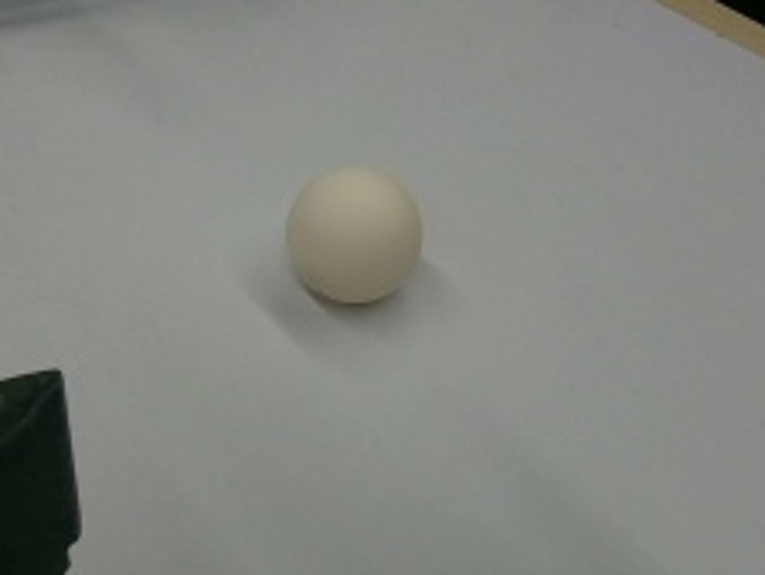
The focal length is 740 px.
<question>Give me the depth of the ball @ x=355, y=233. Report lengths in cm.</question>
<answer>20.1</answer>
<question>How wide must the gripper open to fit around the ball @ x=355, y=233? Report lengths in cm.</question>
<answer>3.8</answer>
